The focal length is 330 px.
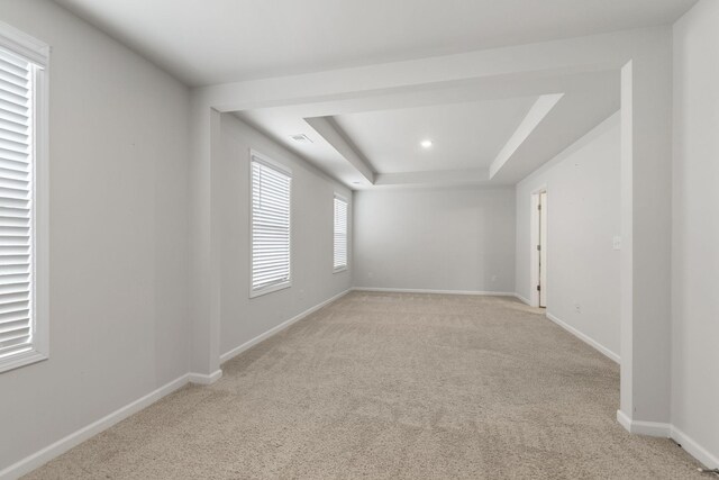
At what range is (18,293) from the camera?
171 centimetres

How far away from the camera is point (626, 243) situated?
2.20 meters

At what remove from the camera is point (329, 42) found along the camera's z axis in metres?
2.30

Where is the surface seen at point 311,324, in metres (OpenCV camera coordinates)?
(-0.72, 1.26, 4.91)

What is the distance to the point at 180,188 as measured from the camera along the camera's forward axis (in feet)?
9.25

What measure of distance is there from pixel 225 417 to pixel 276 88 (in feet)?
8.45

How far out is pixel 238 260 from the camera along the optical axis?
363cm

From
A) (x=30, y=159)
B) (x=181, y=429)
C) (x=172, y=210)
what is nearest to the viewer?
(x=30, y=159)

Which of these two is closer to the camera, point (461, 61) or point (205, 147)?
point (461, 61)

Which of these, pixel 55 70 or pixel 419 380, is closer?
pixel 55 70

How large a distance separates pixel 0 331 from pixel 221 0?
6.93 feet

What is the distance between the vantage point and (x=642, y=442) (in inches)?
80.0

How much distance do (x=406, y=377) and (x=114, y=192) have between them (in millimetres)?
2752

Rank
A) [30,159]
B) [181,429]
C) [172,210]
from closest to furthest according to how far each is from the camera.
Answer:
[30,159]
[181,429]
[172,210]

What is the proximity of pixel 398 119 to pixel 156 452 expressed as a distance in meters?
3.89

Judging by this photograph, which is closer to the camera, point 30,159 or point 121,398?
point 30,159

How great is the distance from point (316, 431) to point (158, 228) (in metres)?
1.92

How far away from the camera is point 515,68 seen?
7.59 ft

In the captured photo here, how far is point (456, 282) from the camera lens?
7891 millimetres

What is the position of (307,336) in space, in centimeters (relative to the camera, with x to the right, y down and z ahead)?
(-68, 126, 428)

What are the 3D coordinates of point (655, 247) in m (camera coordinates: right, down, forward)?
(1.90, 0.05, 2.10)

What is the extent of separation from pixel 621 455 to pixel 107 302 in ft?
10.9

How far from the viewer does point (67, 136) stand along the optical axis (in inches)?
76.7
